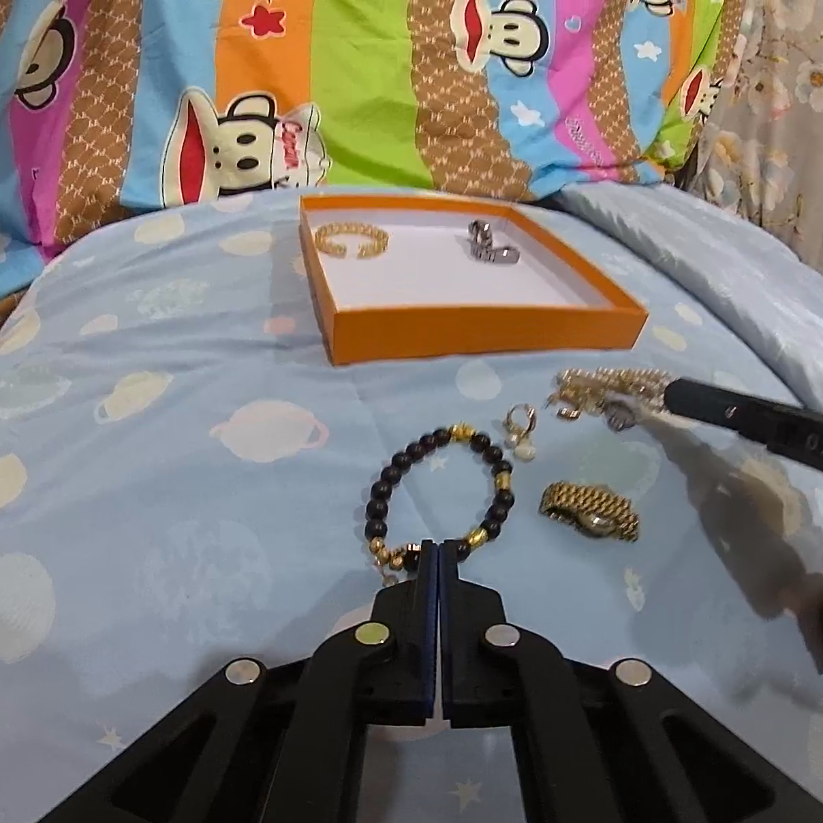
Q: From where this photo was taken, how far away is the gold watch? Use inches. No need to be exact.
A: 6
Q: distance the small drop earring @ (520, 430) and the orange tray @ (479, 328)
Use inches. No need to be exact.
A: 2
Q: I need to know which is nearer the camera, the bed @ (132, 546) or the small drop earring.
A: bed
